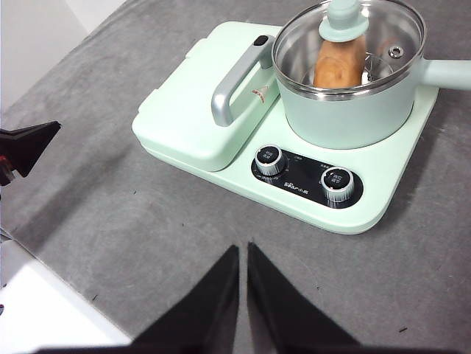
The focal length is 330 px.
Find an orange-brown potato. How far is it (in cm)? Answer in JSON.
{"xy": [341, 60], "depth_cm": 35.3}
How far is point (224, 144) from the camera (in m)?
0.408
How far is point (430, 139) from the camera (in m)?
0.427
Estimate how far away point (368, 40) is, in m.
0.379
